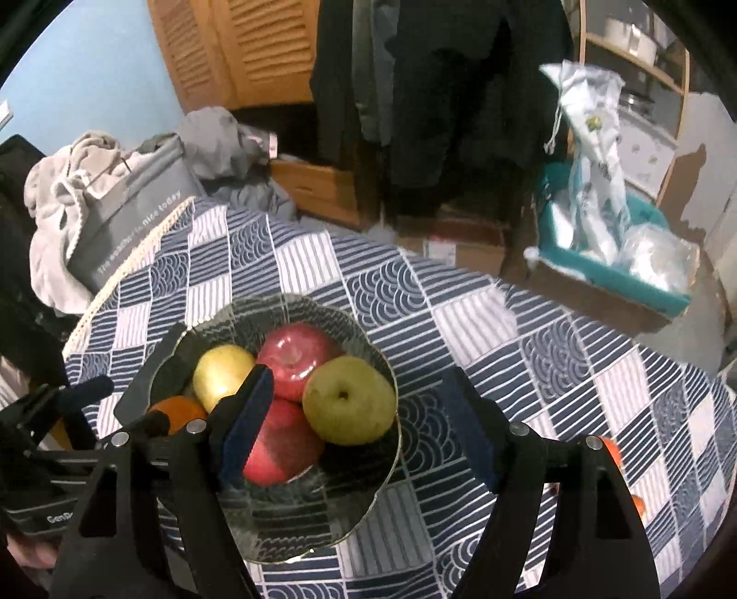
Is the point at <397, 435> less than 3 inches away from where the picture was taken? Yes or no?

no

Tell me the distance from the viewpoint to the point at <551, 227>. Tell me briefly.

Close to 13.9 inches.

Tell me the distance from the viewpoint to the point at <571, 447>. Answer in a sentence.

The depth is 2.4 inches.

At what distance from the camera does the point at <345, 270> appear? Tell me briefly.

Somewhere near 12.6 inches.

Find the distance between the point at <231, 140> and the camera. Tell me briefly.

24.7 inches, roughly.

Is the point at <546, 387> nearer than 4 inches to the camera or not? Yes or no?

no

